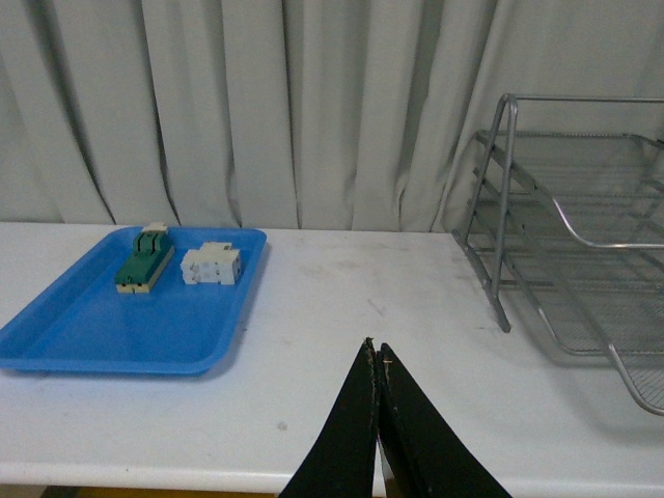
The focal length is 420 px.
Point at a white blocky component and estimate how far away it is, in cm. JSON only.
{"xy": [213, 264], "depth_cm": 58.6}
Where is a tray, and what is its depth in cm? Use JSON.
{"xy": [81, 326], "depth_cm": 51.8}
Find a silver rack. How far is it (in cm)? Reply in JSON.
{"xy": [586, 187], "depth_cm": 68.1}
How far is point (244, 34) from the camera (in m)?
0.56
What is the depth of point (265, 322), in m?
0.53
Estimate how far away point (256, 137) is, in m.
0.65
